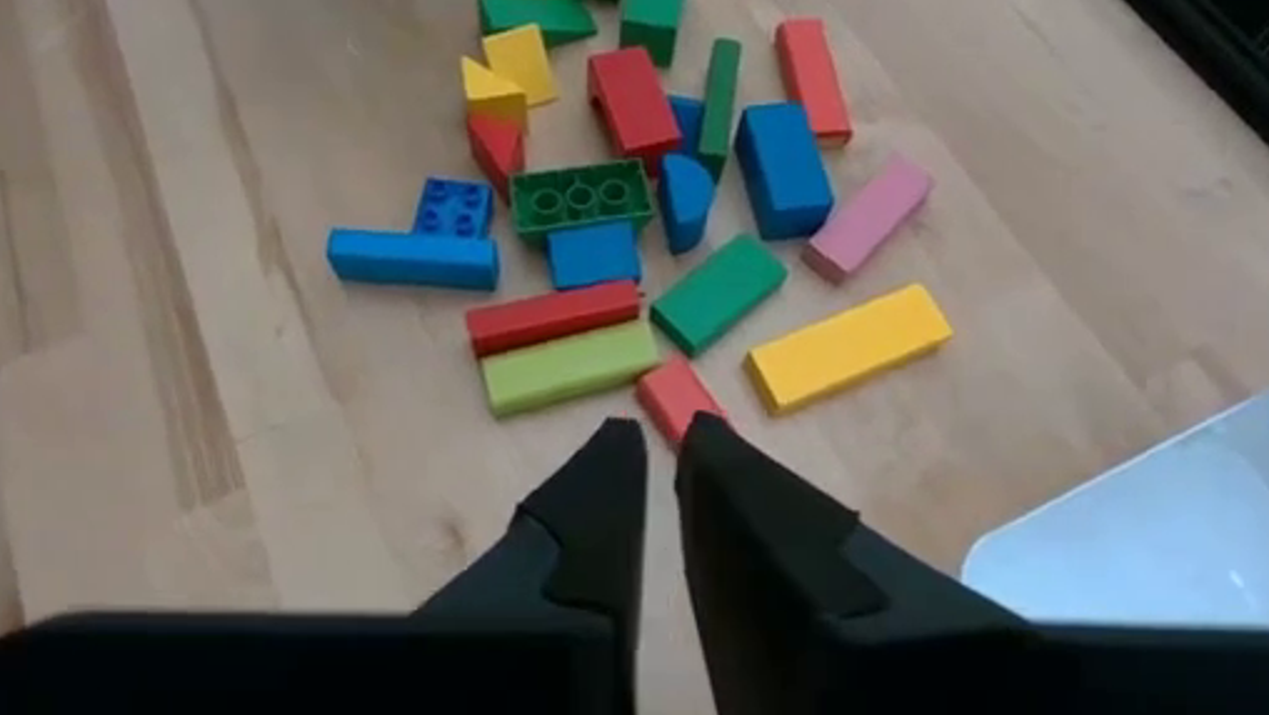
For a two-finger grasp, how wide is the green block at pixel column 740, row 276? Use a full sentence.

To grasp the green block at pixel column 740, row 276, the gripper must open about 0.03 meters.

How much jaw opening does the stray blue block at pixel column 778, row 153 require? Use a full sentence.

Edge to edge, the stray blue block at pixel column 778, row 153 spans 0.04 meters.

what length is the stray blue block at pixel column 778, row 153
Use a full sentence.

Taking its longest dimension, the stray blue block at pixel column 778, row 153 measures about 0.07 meters.

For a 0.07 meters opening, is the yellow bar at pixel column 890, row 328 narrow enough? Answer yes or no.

yes

